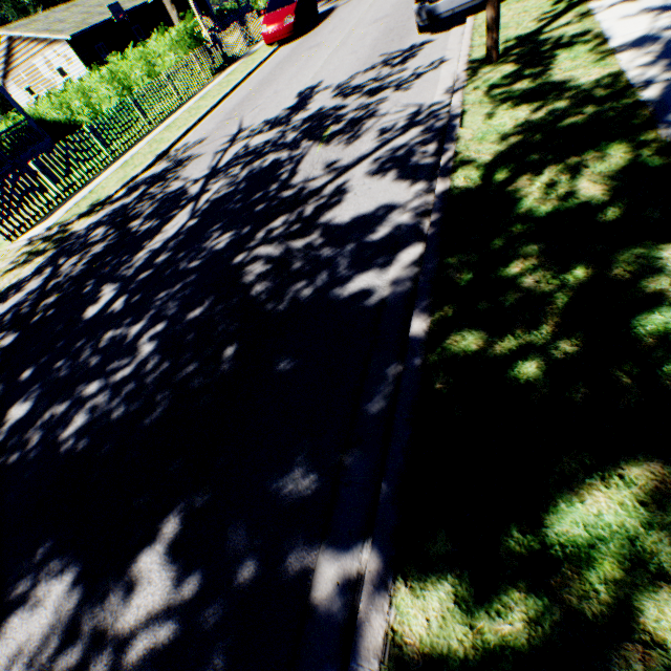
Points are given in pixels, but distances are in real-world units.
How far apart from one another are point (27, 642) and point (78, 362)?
3144mm

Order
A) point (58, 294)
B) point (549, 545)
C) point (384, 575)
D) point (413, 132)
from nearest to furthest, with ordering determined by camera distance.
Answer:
point (549, 545), point (384, 575), point (413, 132), point (58, 294)

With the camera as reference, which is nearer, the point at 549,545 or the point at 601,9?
the point at 549,545

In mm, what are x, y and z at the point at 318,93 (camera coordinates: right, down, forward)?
(-454, -6336, 8797)

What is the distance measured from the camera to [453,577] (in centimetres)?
177

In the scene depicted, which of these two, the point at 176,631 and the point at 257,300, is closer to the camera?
the point at 176,631

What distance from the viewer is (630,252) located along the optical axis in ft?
8.51

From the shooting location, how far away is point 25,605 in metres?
2.63

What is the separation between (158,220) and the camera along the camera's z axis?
6.98 m

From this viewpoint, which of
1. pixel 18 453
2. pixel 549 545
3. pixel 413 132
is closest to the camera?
pixel 549 545

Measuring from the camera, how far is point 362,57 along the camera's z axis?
9.56m

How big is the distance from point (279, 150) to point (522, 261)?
238 inches

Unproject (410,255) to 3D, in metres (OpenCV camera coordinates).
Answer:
(0.81, -0.87, 3.64)

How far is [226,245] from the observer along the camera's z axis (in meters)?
5.23

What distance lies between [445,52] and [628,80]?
4681 mm

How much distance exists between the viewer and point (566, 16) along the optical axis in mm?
5949

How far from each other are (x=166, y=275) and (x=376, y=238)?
3.44 meters

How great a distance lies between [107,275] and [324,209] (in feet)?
13.9

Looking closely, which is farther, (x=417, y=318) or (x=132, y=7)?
(x=132, y=7)

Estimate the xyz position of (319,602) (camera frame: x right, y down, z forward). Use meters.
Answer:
(-0.10, 1.59, 2.00)

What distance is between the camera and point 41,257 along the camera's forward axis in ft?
26.8

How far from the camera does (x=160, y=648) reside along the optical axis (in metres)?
2.13

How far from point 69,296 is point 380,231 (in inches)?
228
